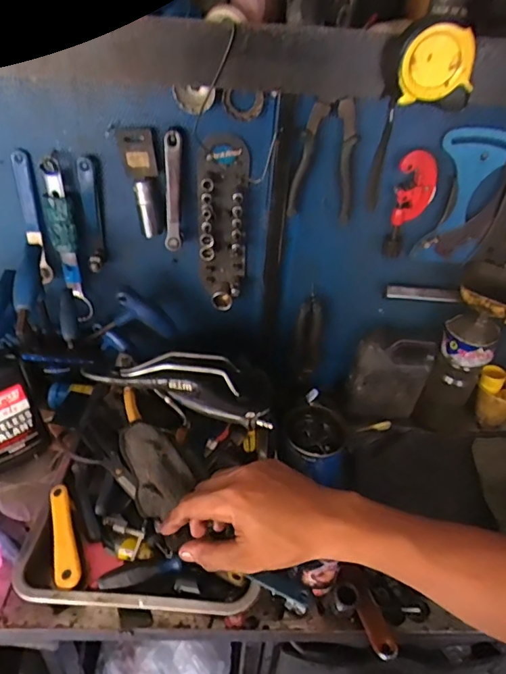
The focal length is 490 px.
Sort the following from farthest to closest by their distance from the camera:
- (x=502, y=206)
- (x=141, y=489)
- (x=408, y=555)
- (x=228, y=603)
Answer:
(x=502, y=206) → (x=141, y=489) → (x=228, y=603) → (x=408, y=555)

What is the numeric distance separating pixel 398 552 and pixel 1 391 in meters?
0.570

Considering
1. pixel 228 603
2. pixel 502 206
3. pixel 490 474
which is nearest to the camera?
pixel 228 603

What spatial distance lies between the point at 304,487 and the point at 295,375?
0.462 metres

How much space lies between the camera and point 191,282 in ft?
2.553

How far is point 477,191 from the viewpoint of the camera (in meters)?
0.696

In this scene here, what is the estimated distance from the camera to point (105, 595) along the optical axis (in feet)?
1.795

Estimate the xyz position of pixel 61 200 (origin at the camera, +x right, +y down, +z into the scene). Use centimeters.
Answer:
(-26.5, -19.0, 67.3)

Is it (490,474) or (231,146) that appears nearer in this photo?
(231,146)

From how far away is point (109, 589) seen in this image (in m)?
0.552

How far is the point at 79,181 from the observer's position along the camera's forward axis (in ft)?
2.213

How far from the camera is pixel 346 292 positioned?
77.7 cm

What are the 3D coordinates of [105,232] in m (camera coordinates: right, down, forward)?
(-0.221, -0.156, 0.725)

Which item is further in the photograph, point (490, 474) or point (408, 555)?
point (490, 474)

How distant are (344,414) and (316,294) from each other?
0.273 metres

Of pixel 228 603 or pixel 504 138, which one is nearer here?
pixel 228 603

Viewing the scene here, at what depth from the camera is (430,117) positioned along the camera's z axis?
2.008ft

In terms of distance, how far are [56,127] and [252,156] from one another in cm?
26.1

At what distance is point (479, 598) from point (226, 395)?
1.228 feet

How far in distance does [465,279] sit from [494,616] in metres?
0.521

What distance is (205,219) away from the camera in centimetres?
68.6

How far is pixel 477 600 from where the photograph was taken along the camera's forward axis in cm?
38.8

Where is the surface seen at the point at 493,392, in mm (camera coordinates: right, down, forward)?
(425, 99, 858)
